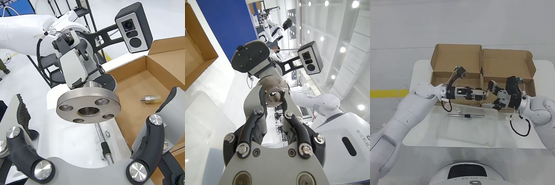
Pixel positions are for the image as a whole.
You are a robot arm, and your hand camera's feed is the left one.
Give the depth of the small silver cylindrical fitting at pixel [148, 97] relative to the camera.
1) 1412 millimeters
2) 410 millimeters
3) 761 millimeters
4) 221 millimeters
2)
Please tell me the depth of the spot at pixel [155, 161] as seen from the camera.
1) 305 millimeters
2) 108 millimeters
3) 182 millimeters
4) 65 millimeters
4)
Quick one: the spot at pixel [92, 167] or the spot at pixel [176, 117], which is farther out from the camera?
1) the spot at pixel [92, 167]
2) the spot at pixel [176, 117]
1)
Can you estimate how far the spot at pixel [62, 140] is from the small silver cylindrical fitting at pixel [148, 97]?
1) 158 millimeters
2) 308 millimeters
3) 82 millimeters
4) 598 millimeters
2)
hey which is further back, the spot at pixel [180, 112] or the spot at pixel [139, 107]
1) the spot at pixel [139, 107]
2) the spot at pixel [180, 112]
1)
